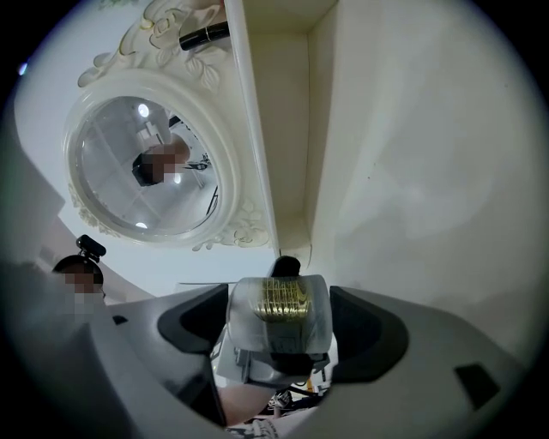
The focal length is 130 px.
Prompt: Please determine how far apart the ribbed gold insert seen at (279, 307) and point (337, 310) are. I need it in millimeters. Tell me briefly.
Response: That's roughly 45 millimeters.

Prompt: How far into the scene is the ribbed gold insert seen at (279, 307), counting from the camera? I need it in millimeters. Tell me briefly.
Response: The ribbed gold insert seen at (279, 307) sits about 89 millimeters away.

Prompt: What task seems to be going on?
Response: A gripper seems to be holding a translucent, gold-ribbed object near an open compartment.

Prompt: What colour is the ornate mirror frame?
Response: Creamy white

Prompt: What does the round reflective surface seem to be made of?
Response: Mirrored glass

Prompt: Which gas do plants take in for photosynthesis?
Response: Carbon dioxide

